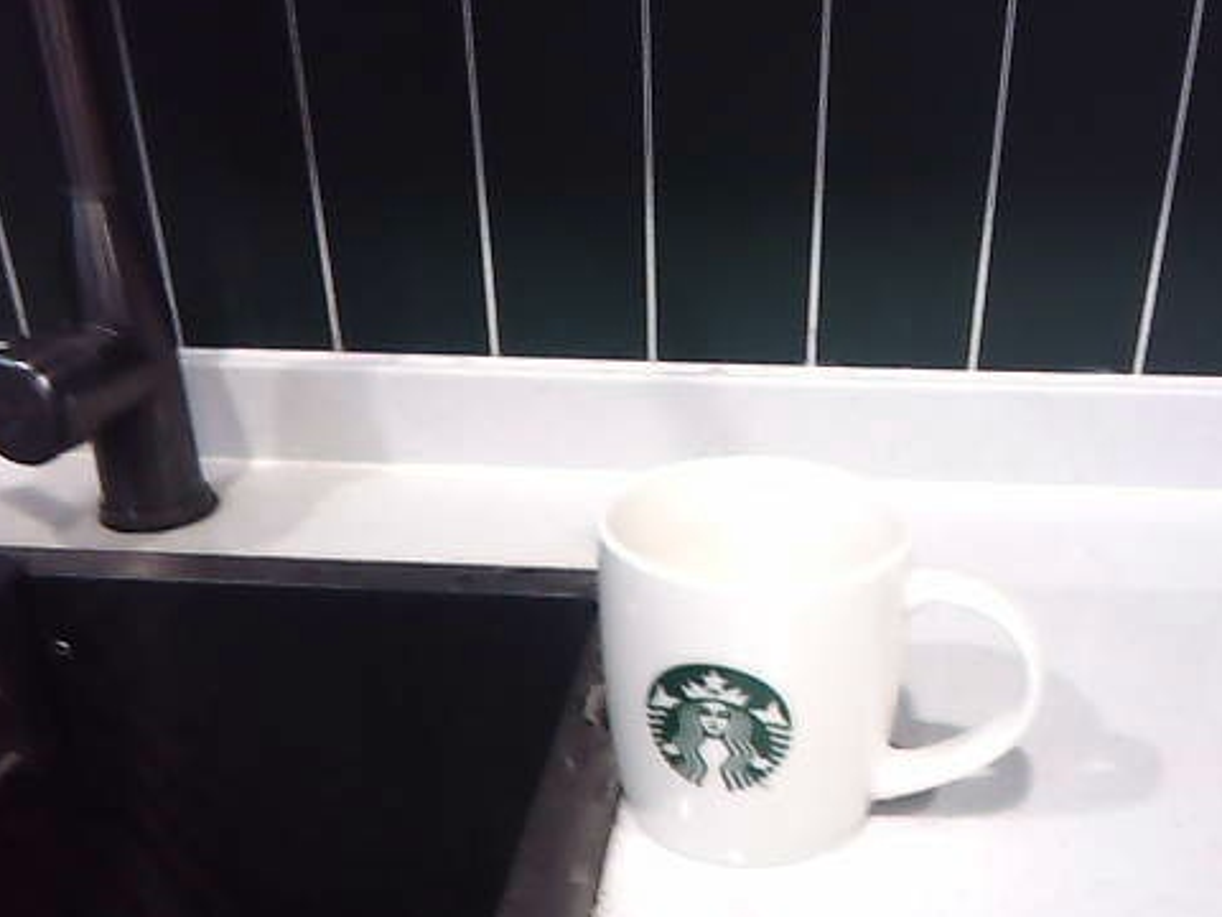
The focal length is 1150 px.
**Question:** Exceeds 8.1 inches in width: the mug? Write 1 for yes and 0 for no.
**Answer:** 0

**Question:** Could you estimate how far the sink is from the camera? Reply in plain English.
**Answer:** It's about 19.5 inches away.

